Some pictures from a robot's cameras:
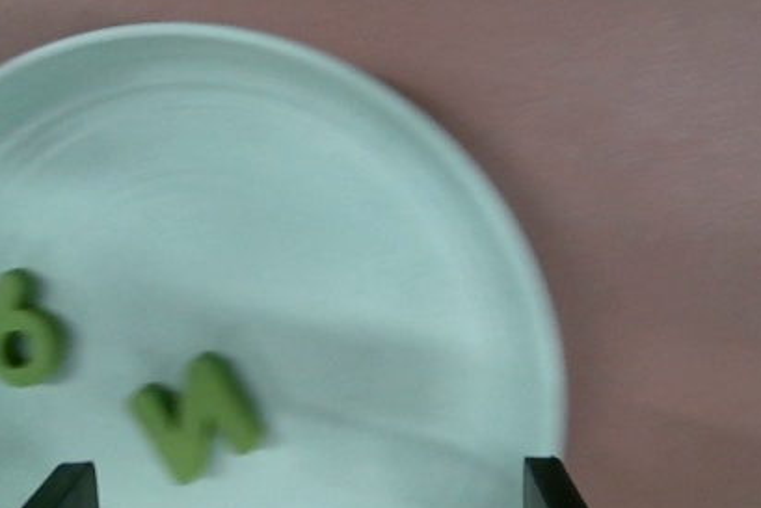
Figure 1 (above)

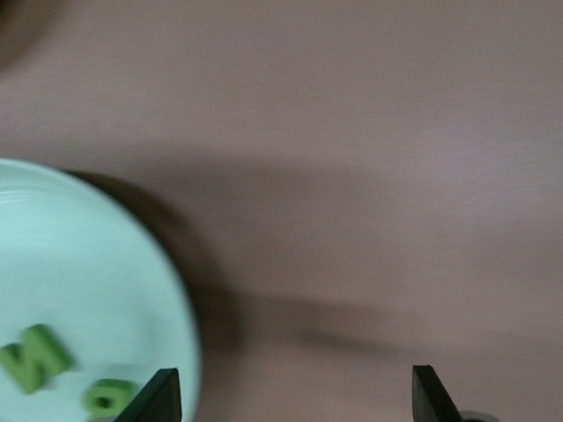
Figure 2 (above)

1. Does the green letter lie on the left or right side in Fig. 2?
Left.
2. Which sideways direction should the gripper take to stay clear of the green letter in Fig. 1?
Right.
